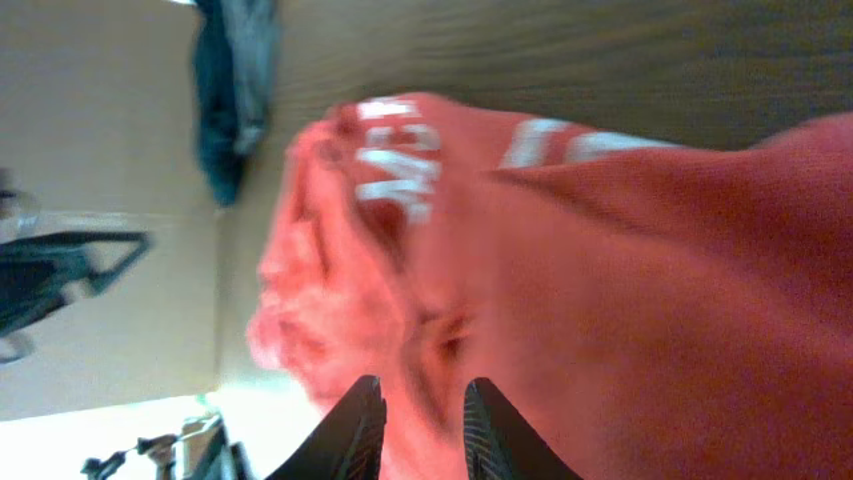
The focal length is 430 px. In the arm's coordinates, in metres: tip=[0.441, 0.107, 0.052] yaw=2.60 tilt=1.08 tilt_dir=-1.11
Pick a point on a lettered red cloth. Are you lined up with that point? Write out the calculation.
Lettered red cloth: pixel (605, 268)
Where the gripper would land if it went straight down: (536, 376)
Offset right in the image ≈ 0.019 m
Offset up in the image ≈ 0.028 m
Image right, in the arm's axes = (cos(yaw), sin(yaw)) = (cos(2.60), sin(2.60)) = (-0.857, 0.516)
Image up, in the arm's axes = (-sin(yaw), cos(yaw)) = (-0.516, -0.857)
Move = offset right × image right + offset up × image up = 0.019 × (-0.857, 0.516) + 0.028 × (-0.516, -0.857) = (-0.031, -0.014) m
Goal = tip + move = (0.441, 0.107) + (-0.031, -0.014) = (0.410, 0.093) m
Length of the move = √((-0.031)² + (-0.014)²) = 0.034 m
Lined up (within 0.02 m)? 0.034 ≥ 0.02, so no
